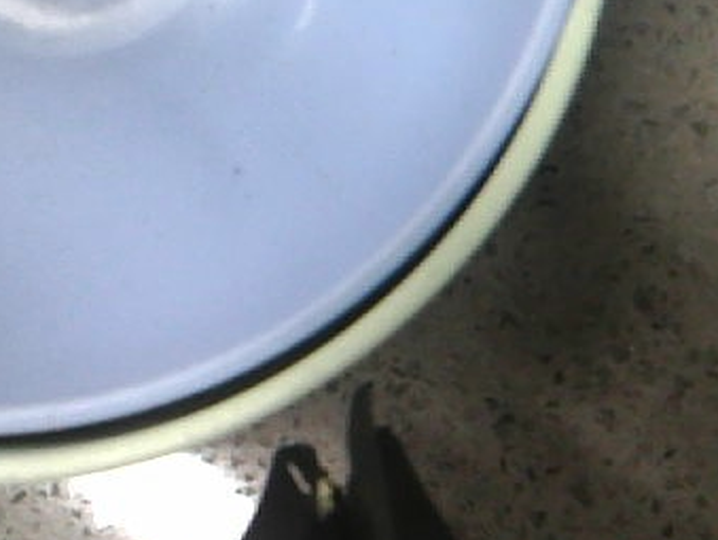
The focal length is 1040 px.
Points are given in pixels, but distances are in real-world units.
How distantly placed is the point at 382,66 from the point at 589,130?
46mm

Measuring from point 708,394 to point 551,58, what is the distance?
6.9 centimetres

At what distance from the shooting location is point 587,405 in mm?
159

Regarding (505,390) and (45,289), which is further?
(505,390)

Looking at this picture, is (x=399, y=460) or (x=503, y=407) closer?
(x=399, y=460)

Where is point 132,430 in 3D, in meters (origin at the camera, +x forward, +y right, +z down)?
(0.108, -0.023, 0.017)

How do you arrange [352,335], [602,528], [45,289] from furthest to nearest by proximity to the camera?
[602,528] → [45,289] → [352,335]

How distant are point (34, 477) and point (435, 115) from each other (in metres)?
0.059

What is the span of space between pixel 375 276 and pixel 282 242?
1.8cm

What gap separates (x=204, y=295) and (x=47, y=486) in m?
0.059

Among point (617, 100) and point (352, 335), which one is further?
point (617, 100)

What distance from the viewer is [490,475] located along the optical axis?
15.8 centimetres

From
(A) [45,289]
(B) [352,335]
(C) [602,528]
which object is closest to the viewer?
(B) [352,335]

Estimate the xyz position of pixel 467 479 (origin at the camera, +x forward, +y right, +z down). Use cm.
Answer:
(15.8, 1.6, 3.1)

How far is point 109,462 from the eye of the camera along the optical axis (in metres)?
0.107

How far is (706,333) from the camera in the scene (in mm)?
160

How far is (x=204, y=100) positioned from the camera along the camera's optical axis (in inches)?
6.01

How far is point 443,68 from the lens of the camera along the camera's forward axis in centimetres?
12.4

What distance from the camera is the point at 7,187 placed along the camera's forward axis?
143mm

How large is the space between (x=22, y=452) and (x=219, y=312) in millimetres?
26

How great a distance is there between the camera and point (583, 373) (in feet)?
0.524

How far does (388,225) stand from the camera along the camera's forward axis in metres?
0.113

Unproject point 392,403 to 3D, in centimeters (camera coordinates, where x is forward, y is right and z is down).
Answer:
(16.1, 0.5, 2.0)
